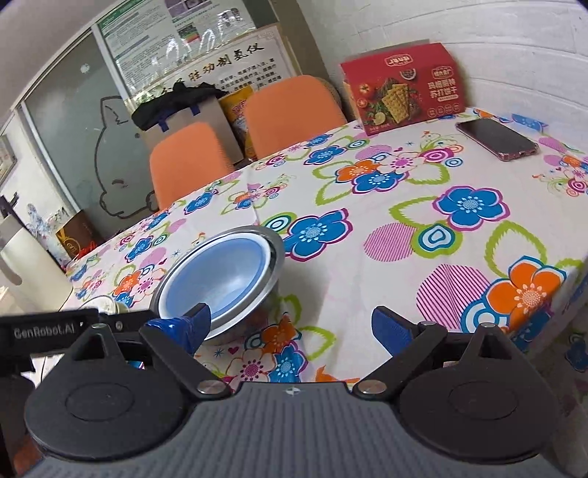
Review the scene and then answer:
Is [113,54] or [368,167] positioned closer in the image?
[368,167]

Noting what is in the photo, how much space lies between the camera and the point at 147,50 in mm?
1067

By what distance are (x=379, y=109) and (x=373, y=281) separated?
1.264ft

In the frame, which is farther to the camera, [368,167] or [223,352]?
[368,167]

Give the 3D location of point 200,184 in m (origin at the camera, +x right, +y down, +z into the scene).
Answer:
(-0.370, -0.221, 1.012)

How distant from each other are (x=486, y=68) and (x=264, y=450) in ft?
1.904

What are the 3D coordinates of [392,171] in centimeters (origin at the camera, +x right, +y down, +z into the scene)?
(13.4, -9.6, 35.4)

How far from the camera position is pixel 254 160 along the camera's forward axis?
1.272 metres

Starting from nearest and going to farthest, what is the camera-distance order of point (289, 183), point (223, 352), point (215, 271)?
1. point (223, 352)
2. point (215, 271)
3. point (289, 183)

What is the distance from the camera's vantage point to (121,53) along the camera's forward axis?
103.2 cm

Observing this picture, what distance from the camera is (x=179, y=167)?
1002 millimetres

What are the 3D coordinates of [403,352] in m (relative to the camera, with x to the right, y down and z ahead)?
(0.032, 0.033, 0.072)

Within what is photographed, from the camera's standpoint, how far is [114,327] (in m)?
0.122

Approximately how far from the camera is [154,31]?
3.312 feet

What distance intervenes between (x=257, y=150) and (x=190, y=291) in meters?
0.846

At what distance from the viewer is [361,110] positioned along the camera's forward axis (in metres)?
0.468

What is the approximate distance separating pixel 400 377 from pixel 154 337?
0.240 ft

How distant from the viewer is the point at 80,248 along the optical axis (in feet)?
4.619

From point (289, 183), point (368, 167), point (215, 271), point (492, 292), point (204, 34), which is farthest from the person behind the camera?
point (204, 34)

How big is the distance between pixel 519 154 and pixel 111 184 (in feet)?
6.369

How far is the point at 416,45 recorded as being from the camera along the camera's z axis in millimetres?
435

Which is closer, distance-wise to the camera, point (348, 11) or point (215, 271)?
point (215, 271)

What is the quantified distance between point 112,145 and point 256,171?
1.368 meters
